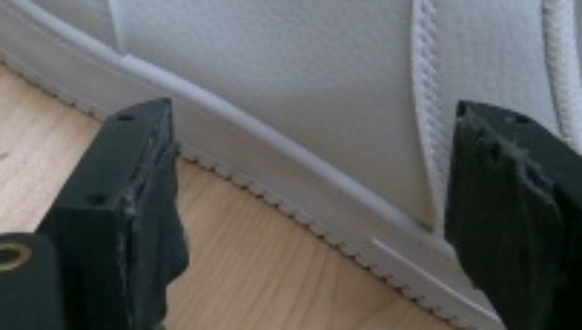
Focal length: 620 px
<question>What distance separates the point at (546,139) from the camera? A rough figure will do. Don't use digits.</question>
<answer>Nine centimetres</answer>
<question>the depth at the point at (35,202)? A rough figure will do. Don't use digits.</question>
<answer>Fifteen centimetres</answer>
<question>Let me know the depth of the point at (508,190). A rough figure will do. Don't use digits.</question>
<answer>Nine centimetres</answer>
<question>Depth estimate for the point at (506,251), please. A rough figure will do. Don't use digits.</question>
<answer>Nine centimetres</answer>
